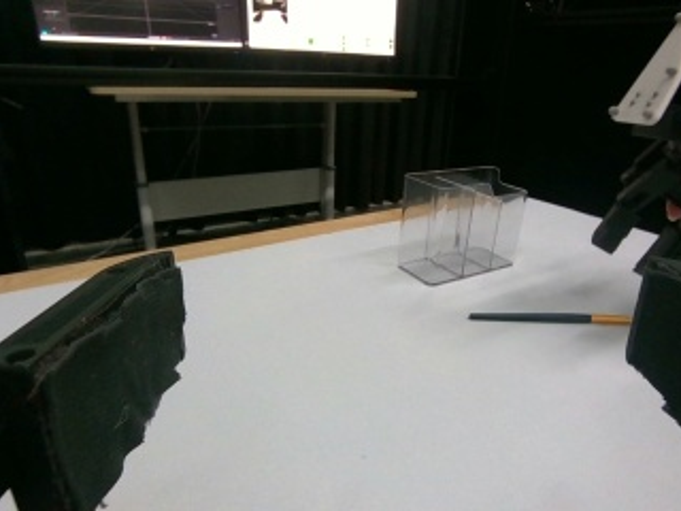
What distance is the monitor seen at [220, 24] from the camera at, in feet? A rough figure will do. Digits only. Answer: 5
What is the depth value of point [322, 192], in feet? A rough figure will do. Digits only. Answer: 7
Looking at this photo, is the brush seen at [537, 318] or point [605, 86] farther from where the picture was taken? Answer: point [605, 86]
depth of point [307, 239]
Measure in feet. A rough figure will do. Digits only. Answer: 2
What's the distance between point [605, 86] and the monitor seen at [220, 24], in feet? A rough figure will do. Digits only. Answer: 4
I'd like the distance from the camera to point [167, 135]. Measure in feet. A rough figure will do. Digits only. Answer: 7
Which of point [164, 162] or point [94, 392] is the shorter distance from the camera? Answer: point [94, 392]
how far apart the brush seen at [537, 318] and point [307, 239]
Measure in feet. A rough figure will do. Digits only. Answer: 1
